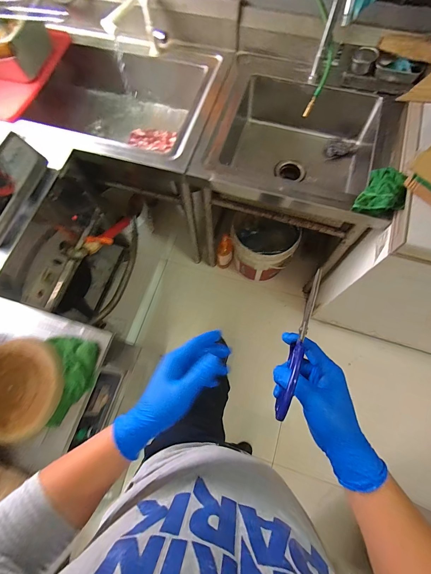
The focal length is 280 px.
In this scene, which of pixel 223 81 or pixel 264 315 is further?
pixel 264 315

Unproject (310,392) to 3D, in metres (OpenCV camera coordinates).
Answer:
(0.117, 0.130, 0.346)

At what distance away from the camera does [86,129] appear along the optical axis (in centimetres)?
124.9

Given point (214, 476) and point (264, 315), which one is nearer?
point (214, 476)

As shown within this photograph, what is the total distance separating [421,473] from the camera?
141.2cm

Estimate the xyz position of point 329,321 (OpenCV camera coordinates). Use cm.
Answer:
(57.3, 17.4, 142.0)

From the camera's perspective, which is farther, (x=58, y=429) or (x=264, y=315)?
(x=264, y=315)

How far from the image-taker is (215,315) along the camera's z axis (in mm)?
1560

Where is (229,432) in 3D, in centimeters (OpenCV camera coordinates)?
(7.1, 72.2, 139.1)

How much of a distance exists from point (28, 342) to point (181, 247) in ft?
3.818

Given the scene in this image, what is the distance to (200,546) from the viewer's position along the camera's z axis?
0.817 ft

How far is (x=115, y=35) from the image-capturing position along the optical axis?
970mm

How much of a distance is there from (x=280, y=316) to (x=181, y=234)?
77.5cm

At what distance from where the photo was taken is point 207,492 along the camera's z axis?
0.330 metres

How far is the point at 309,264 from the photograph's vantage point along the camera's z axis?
158.4 cm

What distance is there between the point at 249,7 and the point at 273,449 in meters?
1.789

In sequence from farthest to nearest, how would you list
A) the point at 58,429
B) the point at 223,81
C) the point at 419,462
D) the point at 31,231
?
the point at 419,462 > the point at 31,231 > the point at 223,81 > the point at 58,429

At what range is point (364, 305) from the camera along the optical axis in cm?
122.8

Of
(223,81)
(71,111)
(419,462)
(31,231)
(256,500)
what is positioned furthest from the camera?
(419,462)

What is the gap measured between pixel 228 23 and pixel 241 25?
0.045 m

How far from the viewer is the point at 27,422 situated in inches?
24.17

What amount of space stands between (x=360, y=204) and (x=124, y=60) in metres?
1.057

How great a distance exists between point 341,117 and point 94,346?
121.0cm
